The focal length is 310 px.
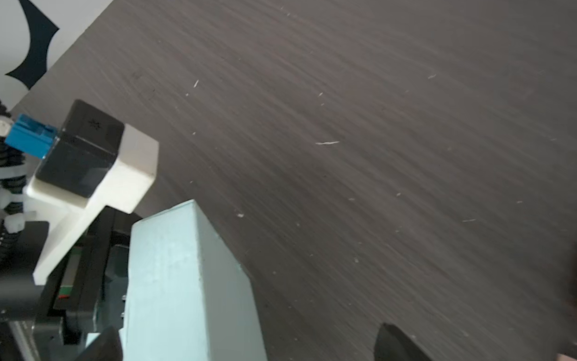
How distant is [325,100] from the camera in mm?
349

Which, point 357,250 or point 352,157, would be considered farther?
point 352,157

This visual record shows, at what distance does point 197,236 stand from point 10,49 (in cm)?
55.2

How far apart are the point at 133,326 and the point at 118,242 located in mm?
69

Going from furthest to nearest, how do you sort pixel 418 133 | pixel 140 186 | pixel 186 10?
pixel 186 10 → pixel 418 133 → pixel 140 186

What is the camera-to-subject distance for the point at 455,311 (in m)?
0.275

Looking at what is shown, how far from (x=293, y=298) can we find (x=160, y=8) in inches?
16.70

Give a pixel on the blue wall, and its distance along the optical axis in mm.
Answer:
[193,316], 135 mm

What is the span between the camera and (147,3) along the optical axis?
44.9cm

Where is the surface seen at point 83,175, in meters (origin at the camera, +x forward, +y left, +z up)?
(0.131, 0.093, 0.002)

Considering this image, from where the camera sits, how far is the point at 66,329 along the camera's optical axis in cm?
15.5

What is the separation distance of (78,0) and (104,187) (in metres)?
0.540

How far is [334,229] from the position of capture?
0.308 metres

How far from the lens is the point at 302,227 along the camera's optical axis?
0.313 metres

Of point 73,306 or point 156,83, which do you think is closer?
point 73,306

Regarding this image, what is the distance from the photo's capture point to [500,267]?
279mm

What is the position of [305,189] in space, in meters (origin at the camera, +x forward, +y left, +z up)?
(0.324, -0.015, -0.008)

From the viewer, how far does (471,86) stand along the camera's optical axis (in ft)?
1.069
